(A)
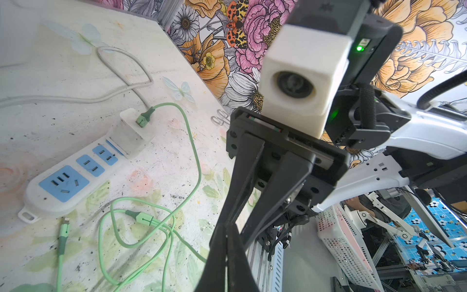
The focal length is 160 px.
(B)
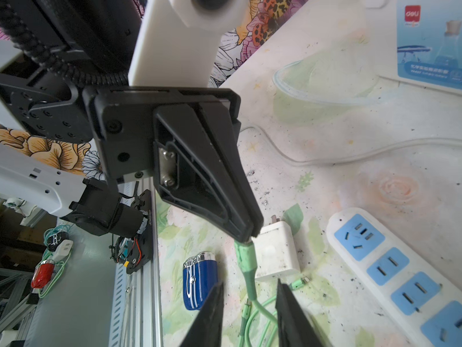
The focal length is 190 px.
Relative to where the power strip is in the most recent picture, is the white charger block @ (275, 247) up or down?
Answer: up
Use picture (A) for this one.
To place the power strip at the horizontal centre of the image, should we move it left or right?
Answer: right
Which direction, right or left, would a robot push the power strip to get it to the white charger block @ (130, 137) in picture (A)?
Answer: right
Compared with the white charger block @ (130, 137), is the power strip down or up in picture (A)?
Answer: down
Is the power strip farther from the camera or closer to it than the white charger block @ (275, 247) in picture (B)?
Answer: closer
